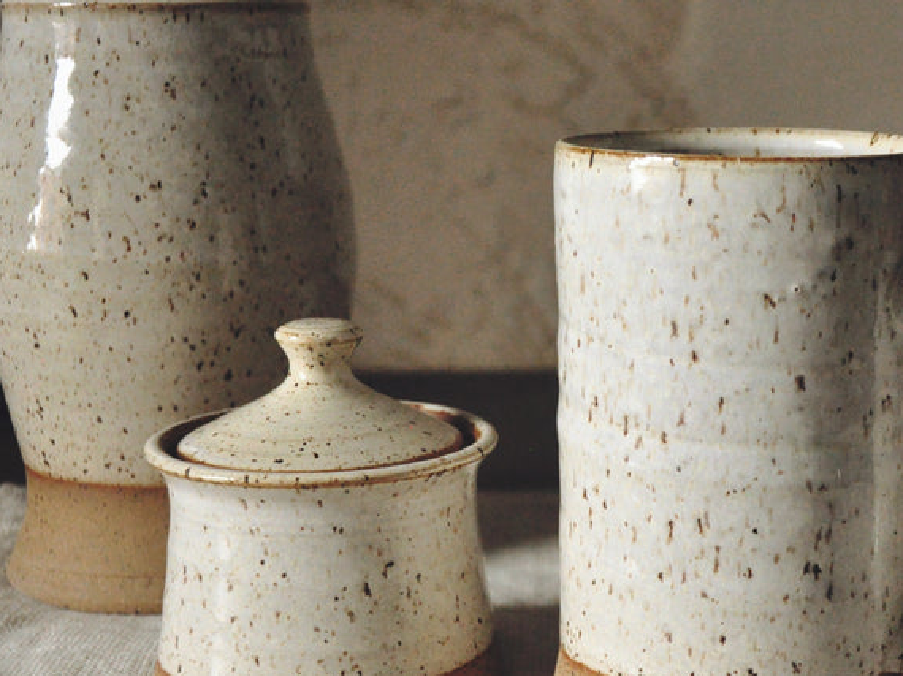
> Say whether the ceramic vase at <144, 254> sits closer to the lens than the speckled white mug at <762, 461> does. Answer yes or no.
no
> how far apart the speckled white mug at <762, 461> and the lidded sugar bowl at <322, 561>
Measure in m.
roughly 0.111 meters
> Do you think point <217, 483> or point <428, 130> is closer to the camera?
point <217, 483>
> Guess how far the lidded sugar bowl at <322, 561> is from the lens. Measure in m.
roughly 0.548 meters
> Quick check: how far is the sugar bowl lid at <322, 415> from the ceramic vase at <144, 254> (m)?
roughly 0.089 meters
